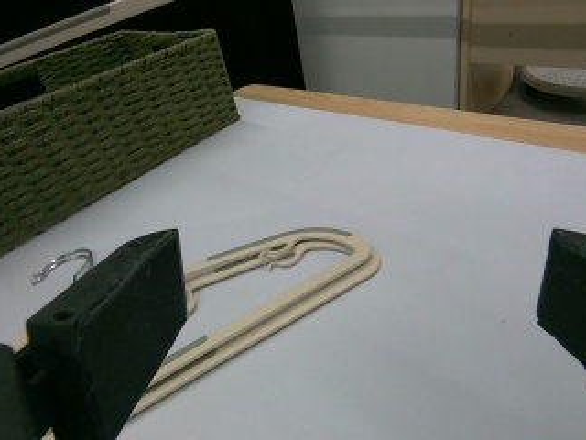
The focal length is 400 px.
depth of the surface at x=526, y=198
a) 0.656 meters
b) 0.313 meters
b) 0.313 meters
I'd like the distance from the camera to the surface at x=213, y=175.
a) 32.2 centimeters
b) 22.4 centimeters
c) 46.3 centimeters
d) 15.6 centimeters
c) 46.3 centimeters
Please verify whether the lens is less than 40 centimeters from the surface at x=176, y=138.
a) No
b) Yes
a) No
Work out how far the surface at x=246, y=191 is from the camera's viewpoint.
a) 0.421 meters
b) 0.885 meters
a) 0.421 meters
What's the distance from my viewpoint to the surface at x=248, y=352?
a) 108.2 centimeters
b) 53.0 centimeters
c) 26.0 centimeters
c) 26.0 centimeters
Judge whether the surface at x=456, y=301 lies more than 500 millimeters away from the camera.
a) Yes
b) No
b) No
